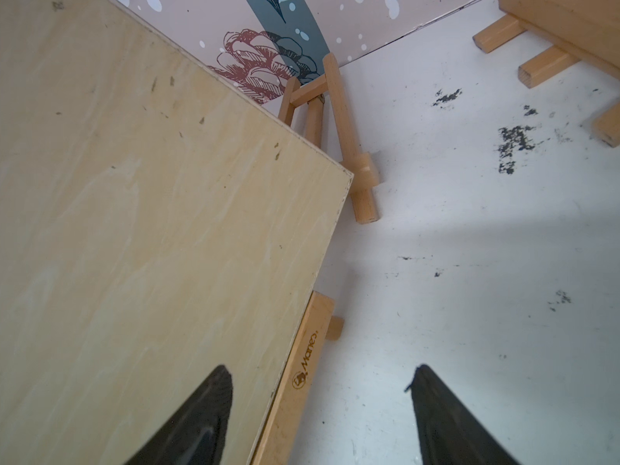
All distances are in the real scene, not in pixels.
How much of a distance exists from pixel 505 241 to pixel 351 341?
0.14 meters

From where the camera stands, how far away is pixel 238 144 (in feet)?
0.58

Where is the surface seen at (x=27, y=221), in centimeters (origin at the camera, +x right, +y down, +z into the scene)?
(-13.6, -0.5, 13.2)

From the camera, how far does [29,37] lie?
0.13m

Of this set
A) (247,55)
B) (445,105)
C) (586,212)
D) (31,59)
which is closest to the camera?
(31,59)

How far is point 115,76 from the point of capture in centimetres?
14.7

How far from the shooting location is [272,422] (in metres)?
0.18

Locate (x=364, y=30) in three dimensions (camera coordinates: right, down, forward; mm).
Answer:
(87, -297, 404)

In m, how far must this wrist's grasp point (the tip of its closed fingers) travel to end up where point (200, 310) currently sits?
0.10

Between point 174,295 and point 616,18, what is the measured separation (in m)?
0.33

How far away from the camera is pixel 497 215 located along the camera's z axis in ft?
0.66

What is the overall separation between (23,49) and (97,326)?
132mm

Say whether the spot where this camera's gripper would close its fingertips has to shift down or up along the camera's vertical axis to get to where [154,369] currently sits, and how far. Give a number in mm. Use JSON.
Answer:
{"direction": "down", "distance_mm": 22}

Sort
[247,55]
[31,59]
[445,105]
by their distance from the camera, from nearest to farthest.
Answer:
[31,59], [445,105], [247,55]

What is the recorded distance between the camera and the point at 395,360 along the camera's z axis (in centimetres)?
20.0

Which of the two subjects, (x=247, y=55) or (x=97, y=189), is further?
(x=247, y=55)

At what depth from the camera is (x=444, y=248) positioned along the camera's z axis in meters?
0.21

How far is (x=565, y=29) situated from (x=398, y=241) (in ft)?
0.67

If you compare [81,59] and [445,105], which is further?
[445,105]

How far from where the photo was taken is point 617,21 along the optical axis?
162mm

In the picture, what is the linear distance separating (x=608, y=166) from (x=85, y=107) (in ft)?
1.08

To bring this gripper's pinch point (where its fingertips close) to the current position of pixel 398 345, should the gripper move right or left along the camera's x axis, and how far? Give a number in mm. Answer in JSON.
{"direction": "right", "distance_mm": 65}

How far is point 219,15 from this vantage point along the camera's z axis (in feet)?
1.45

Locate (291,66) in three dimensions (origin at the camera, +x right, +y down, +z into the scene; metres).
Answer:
(-0.033, -0.287, 0.483)

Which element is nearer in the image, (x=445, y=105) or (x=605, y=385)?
(x=605, y=385)

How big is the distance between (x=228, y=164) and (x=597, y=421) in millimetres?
249

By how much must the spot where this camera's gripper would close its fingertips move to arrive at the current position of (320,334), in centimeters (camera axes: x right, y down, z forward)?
(0.3, 2.1, 9.9)
